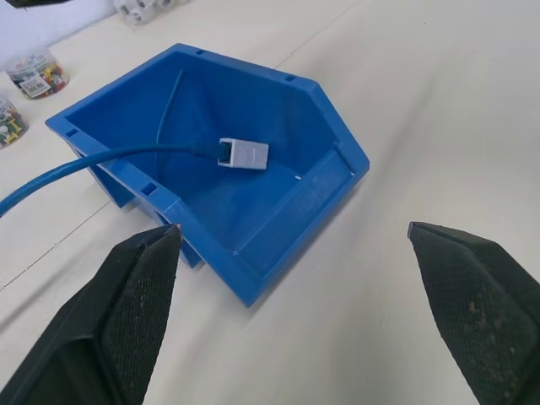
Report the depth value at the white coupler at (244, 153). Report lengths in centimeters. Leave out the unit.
23.9
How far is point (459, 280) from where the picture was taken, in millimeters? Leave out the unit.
76
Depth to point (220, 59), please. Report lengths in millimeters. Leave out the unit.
232
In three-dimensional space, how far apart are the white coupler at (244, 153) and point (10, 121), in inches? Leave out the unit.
11.8
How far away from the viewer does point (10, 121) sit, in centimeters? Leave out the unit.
36.3
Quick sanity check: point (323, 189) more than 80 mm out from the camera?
Yes
